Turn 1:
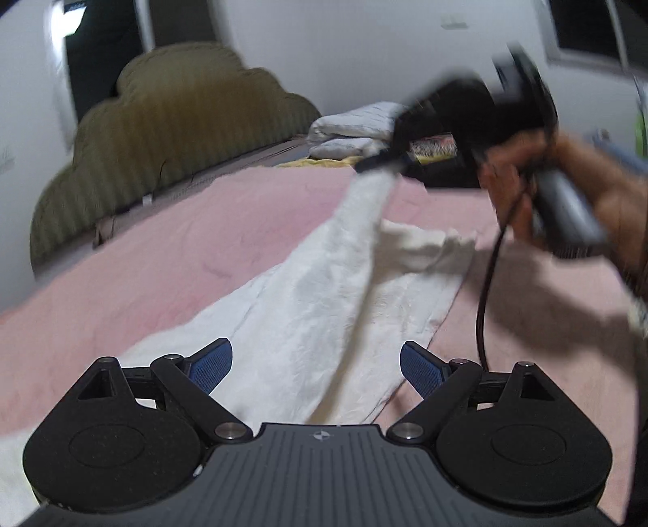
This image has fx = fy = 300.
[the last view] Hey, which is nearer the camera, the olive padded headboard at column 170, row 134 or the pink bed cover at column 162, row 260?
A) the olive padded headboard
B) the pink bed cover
B) the pink bed cover

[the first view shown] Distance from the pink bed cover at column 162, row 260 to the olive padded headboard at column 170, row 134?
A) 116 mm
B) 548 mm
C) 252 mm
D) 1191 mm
D) 1191 mm

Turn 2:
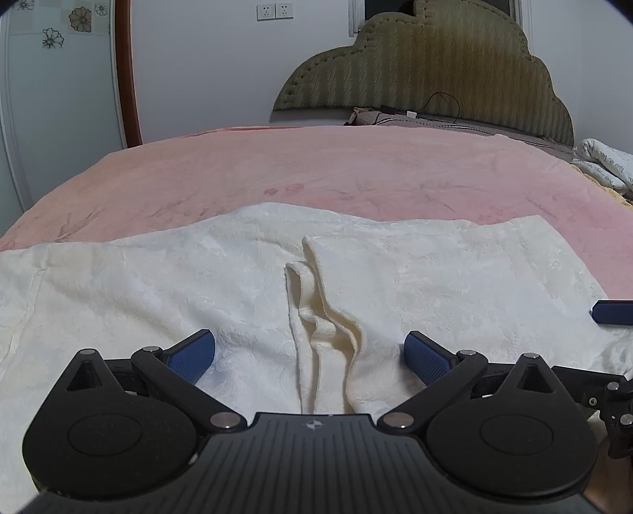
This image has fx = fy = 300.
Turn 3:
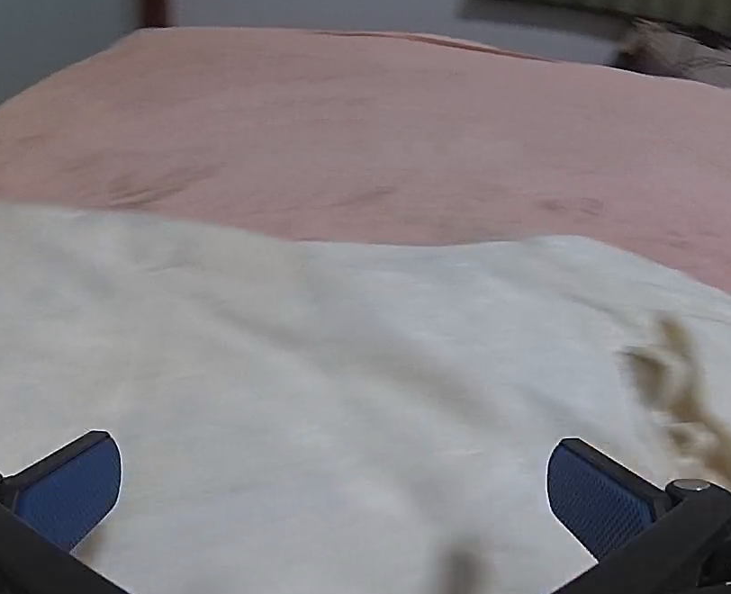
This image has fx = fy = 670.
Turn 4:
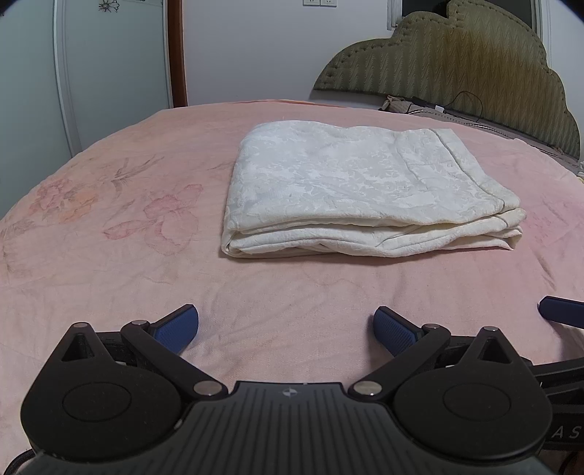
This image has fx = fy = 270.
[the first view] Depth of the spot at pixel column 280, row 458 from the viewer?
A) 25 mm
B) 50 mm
B) 50 mm

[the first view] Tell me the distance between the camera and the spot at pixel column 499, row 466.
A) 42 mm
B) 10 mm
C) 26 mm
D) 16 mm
A) 42 mm

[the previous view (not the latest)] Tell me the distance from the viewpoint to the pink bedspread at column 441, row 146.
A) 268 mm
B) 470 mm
B) 470 mm

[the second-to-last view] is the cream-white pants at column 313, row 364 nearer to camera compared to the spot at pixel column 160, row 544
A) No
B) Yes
A) No

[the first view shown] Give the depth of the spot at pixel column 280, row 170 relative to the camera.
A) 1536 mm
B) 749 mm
B) 749 mm

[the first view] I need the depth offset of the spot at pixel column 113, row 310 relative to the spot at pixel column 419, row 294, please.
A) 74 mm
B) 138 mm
A) 74 mm

